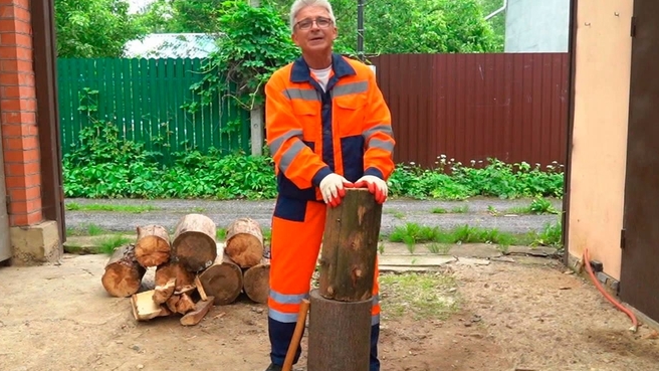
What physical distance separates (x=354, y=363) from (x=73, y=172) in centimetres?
986

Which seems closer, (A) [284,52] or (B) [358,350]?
(B) [358,350]

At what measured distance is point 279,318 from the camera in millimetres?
3593

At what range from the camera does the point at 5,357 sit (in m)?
4.08

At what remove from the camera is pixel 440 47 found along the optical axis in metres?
18.4

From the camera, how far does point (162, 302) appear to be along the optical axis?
188 inches

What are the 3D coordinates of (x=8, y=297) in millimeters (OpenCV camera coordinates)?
(-2382, 827, 5234)

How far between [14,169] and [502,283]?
418 cm

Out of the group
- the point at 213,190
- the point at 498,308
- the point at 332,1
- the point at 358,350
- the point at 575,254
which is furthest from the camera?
the point at 332,1

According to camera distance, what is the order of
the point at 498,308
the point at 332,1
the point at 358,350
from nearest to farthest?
the point at 358,350, the point at 498,308, the point at 332,1

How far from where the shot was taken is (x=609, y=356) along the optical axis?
4.17 m

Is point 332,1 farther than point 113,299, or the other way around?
point 332,1

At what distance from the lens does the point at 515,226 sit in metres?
8.84

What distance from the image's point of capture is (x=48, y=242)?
20.5 feet

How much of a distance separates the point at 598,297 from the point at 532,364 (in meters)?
1.53

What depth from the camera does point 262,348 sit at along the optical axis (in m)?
4.37

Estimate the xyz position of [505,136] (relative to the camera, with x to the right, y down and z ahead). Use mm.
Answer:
(3109, -864, 12732)

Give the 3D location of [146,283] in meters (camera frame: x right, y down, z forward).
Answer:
(-1.43, 0.76, 5.53)

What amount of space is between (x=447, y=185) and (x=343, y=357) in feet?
28.7

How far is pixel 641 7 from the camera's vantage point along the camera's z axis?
15.7 feet

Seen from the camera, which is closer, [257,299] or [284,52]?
[257,299]

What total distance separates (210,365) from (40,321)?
4.60 ft

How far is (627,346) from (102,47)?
56.2 feet
